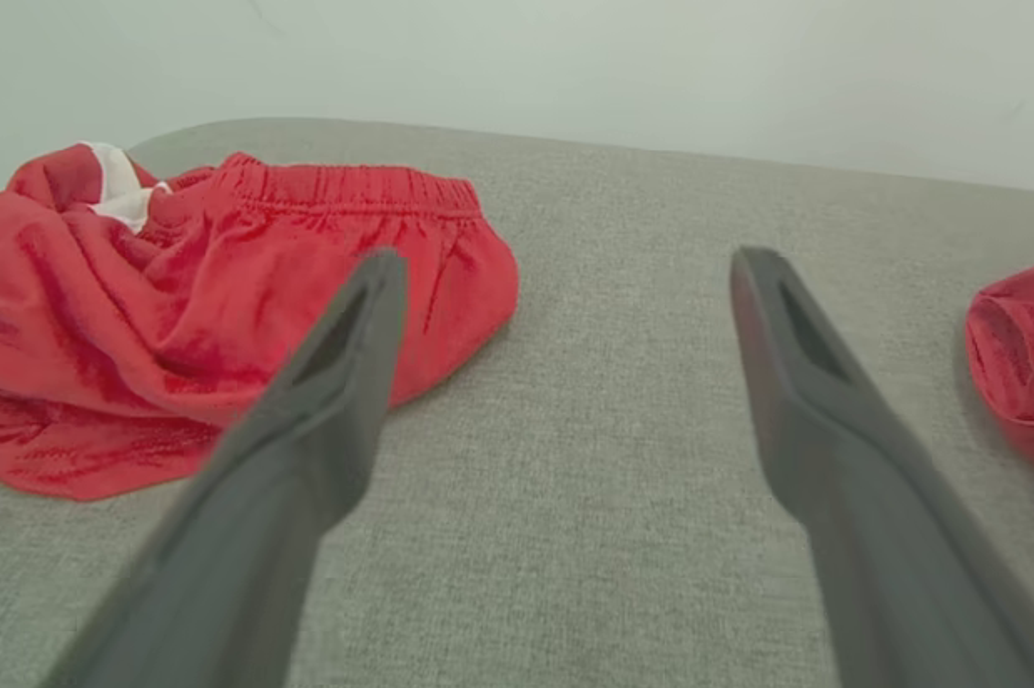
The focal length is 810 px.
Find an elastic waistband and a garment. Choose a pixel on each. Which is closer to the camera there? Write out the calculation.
Elastic waistband: pixel (331, 189), depth: about 27.1 cm
Garment: pixel (116, 294), depth: about 24.6 cm
Comparison: 24.6 < 27.1
Closer: garment
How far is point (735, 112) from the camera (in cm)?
62.8
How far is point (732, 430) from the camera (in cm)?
26.7
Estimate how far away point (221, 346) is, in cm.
23.6
